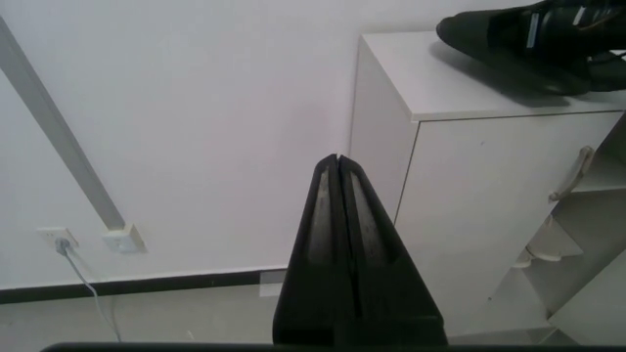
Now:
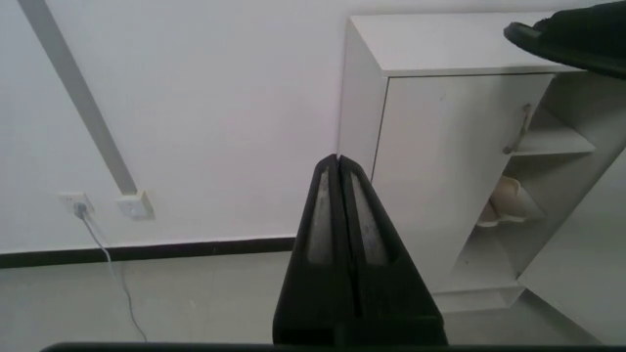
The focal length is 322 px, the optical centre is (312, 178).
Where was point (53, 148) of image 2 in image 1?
[27, 182]
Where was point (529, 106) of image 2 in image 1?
[589, 148]
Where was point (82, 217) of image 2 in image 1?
[65, 253]
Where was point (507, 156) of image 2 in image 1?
[554, 202]
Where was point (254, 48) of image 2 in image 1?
[252, 71]
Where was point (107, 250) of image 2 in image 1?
[91, 286]
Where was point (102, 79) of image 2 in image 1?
[77, 108]
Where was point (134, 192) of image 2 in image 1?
[122, 226]
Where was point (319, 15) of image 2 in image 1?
[326, 32]
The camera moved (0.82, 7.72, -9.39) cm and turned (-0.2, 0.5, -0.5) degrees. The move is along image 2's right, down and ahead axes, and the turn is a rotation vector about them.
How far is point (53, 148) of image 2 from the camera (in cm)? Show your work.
Match in image 1: (27, 182)
Lens distortion: small
Corrected for the turn = (27, 182) rotated by (0.2, -0.5, 0.5) degrees = (22, 178)
Shift in x = 22 - 53 = -31 px
Pixels from centre = 22 - 312 = -290 px
Depth = (focal length × move right - pixels from centre × move ahead) / shift = (322 × 0.82 - (-290) × (-9.39)) / (-31) = (264.04 - 2723.1) / (-31) = -2459.06 / (-31) = 79.3 cm
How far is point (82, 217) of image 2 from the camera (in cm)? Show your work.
Match in image 1: (65, 253)
Lens distortion: small
Corrected for the turn = (65, 253) rotated by (0.2, -0.5, 0.5) degrees = (60, 250)
Shift in y = 250 - 217 = 33 px
Pixels from centre = 250 - 178 = 72 px
Depth = (focal length × move down - pixels from centre × move ahead) / shift = (322 × 7.72 - 72 × (-9.39)) / 33 = (2485.84 - (-676.08)) / 33 = 3161.92 / 33 = 95.8 cm
